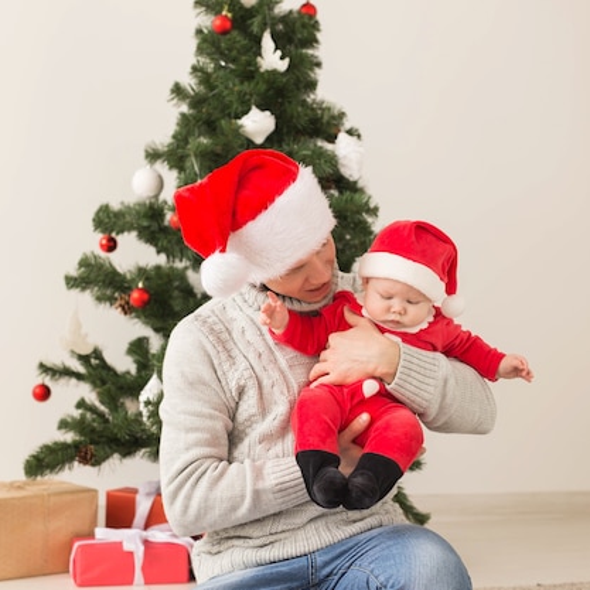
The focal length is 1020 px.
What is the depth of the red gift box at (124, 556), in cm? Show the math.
Opposite edges: (69, 559), (190, 554)
True size ≈ 31.3 cm
Size in pixels = √((190 − 69)² + (559 − 554)²) = 121 px
Distance from the camera = focal length × true size / size in pixels = 1020 × 31.3 / 121 = 263.9 cm
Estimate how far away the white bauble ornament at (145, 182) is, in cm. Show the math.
Opposite edges: (147, 165), (147, 199)
True size ≈ 9.1 cm
Size in pixels = 199 − 165 = 34 px
Distance from the camera = focal length × true size / size in pixels = 1020 × 9.1 / 34 = 273.0 cm
